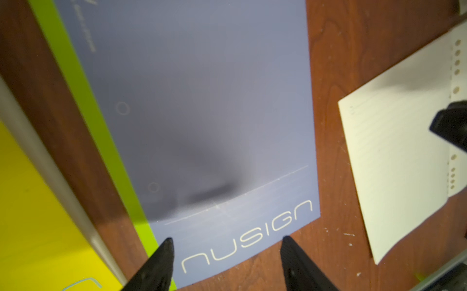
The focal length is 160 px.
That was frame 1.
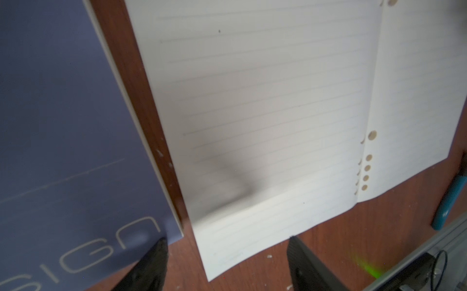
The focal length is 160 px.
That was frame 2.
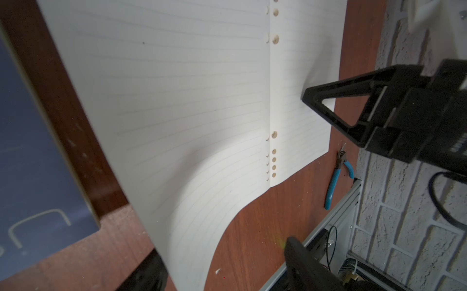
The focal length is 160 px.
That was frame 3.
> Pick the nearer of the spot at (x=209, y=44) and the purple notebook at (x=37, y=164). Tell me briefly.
It looks like the purple notebook at (x=37, y=164) is nearer.
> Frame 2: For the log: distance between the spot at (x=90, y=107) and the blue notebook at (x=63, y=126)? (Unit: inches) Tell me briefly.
0.5 inches or so.
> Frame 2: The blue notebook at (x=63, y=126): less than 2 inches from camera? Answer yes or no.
no
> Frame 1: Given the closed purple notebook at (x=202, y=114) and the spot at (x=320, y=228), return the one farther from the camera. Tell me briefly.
The spot at (x=320, y=228) is the more distant one.
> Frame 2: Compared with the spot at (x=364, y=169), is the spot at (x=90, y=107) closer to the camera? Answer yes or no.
yes
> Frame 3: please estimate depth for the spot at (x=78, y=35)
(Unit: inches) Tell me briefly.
Roughly 3.0 inches from the viewpoint.
